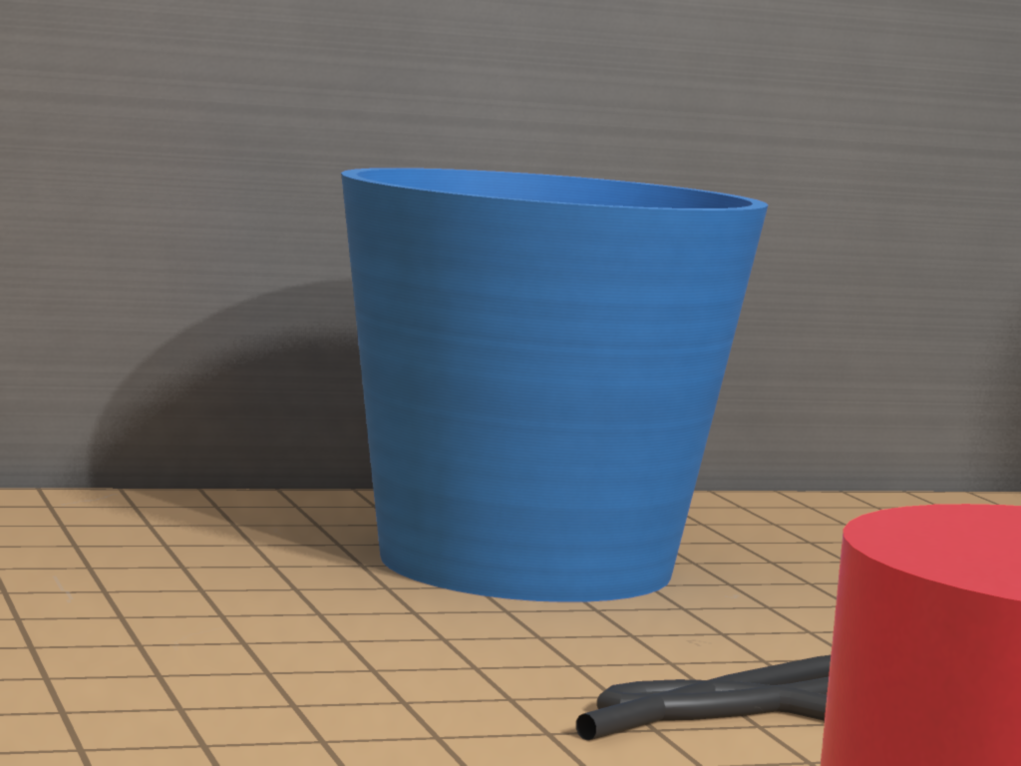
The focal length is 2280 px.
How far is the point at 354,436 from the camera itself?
1.795ft

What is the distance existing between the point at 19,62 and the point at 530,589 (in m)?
0.17

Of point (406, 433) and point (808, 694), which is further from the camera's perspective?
point (406, 433)

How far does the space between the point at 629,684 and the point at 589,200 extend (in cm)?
15.3

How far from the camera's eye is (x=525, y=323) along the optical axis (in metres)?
0.43

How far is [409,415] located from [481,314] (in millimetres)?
28

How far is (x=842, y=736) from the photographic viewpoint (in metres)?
0.23

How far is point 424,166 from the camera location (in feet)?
1.78

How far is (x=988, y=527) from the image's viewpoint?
0.24 meters

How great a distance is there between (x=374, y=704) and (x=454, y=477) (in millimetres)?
80

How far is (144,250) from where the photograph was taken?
52.3cm

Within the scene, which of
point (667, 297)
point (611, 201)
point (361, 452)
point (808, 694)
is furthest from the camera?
point (361, 452)

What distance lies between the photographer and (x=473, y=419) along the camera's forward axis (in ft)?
1.43

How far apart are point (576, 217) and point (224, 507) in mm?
129

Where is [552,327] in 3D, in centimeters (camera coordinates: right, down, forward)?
(0.8, -1.0, 42.6)

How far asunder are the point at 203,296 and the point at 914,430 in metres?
0.19

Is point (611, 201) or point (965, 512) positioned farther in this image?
point (611, 201)

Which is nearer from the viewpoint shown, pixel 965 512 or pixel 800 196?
pixel 965 512

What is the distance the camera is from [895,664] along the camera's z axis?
218 millimetres

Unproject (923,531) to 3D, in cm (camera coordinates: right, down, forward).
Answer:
(4.3, 1.5, 23.7)

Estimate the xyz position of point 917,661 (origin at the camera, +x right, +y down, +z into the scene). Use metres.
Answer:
(0.039, 0.026, 0.216)

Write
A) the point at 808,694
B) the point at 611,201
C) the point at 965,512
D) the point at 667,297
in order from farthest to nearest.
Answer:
the point at 611,201 → the point at 667,297 → the point at 808,694 → the point at 965,512

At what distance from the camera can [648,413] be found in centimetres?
43.7
